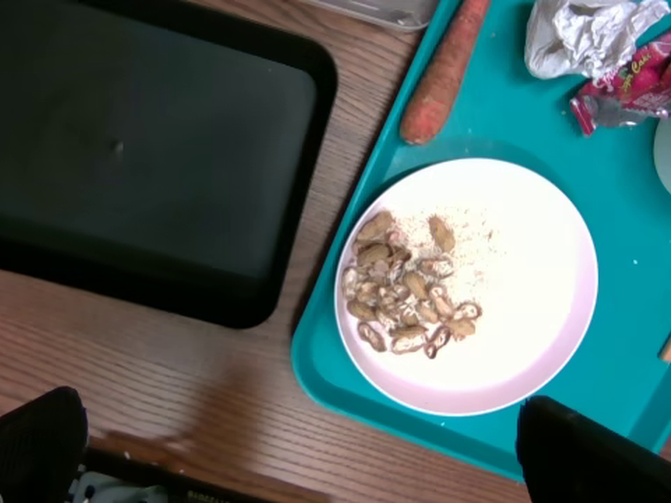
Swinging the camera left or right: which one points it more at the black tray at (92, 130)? Left
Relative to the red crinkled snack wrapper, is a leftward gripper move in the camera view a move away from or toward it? Away from
